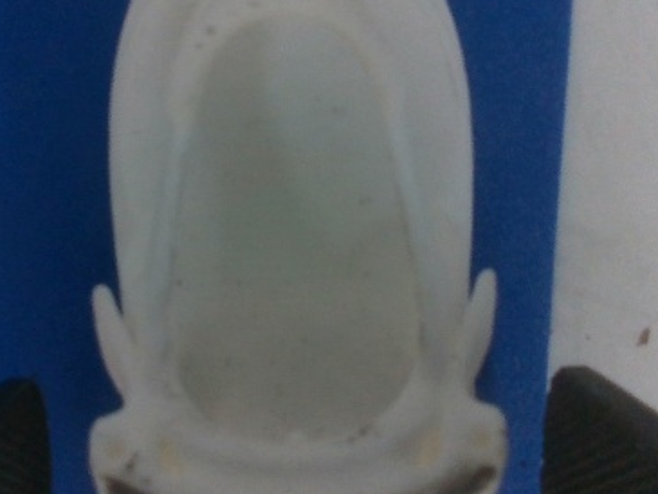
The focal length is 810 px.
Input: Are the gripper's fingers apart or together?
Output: The two dark fingers are apart.
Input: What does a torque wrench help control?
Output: How tightly a fastener is turned.
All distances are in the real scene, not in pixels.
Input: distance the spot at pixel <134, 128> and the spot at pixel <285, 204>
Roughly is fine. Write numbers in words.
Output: one inch
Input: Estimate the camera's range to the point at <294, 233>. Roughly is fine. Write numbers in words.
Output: five inches
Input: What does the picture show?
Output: A close, blurry view of a pale object with a rounded end and small side projections, between two dark gripper fingers.
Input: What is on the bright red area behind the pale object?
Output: That area is blue, not red.
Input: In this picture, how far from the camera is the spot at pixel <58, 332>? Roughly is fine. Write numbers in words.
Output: five inches
